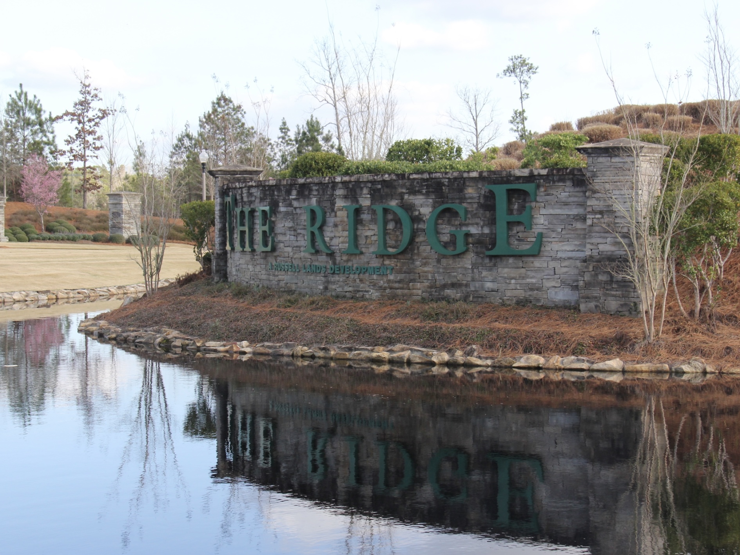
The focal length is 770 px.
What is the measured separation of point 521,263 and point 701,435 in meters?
6.64

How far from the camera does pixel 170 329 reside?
1661 centimetres

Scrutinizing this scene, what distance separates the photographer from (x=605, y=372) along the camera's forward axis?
39.8ft

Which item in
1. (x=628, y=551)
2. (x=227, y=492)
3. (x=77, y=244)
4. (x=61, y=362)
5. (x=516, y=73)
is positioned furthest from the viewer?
(x=77, y=244)

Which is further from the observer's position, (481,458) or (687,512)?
(481,458)

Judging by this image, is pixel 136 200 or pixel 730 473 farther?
pixel 136 200

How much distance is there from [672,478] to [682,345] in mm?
6062

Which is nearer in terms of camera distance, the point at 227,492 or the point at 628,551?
the point at 628,551

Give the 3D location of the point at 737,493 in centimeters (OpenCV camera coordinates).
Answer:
(312, 184, 660)

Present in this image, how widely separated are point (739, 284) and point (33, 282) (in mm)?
23858

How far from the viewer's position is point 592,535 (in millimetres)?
5778

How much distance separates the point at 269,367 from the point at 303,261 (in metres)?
4.64

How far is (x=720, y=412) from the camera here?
9310 millimetres

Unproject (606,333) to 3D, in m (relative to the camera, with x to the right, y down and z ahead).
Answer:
(4.00, 0.95, 13.13)

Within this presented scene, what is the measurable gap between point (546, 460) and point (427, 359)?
566 cm

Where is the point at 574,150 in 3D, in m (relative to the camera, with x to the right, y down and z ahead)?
(5.02, -3.13, 19.03)

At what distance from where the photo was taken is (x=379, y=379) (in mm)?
11902

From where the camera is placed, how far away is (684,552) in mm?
5438

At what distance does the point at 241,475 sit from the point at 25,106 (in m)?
62.0

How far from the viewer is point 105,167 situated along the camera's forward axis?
6625cm

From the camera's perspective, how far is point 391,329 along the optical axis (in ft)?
47.1

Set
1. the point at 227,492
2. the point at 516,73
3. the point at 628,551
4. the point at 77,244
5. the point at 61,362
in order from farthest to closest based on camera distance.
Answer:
the point at 77,244, the point at 516,73, the point at 61,362, the point at 227,492, the point at 628,551

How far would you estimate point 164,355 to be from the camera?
14.7 metres
